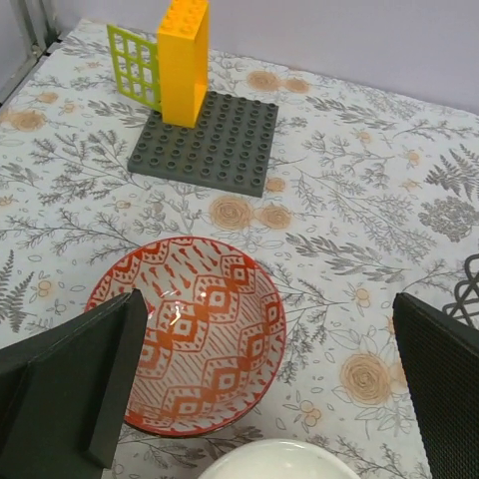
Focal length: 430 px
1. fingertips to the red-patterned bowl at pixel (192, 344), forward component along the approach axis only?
5.2 cm
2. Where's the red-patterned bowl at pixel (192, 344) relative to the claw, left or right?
left
